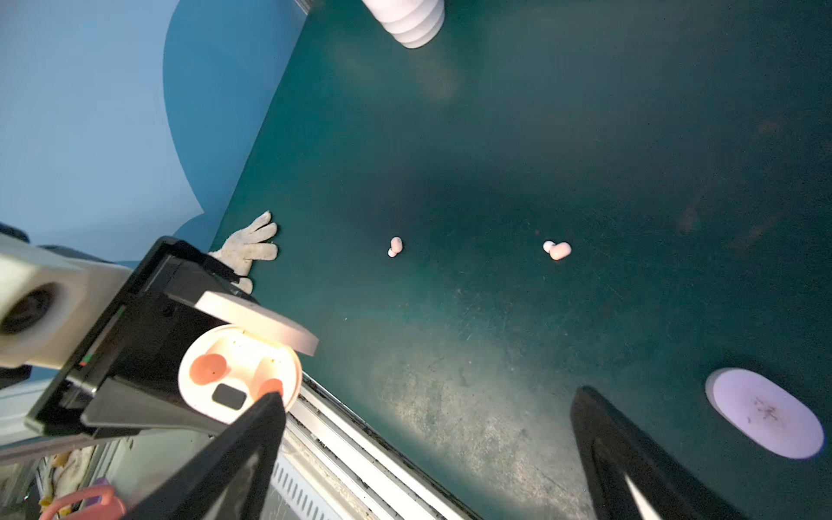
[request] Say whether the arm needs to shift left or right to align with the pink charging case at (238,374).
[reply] left
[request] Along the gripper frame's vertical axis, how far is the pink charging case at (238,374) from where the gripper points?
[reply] 3.0cm down
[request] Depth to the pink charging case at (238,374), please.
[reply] 13.9cm
